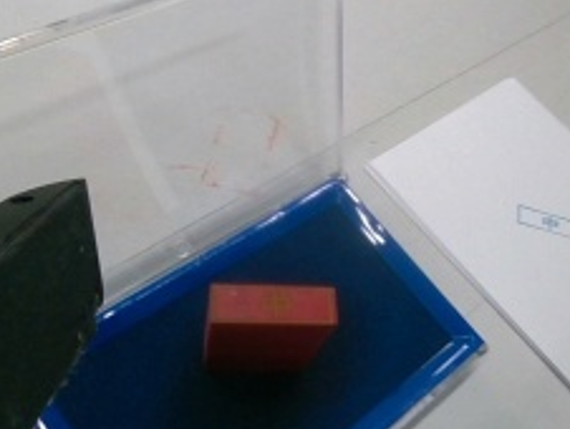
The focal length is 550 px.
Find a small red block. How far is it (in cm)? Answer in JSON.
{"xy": [271, 326], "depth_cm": 14.3}
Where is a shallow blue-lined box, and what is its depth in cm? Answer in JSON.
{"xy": [404, 392], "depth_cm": 17.9}
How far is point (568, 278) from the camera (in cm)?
23.2
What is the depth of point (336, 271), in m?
0.195
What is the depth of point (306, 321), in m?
0.142
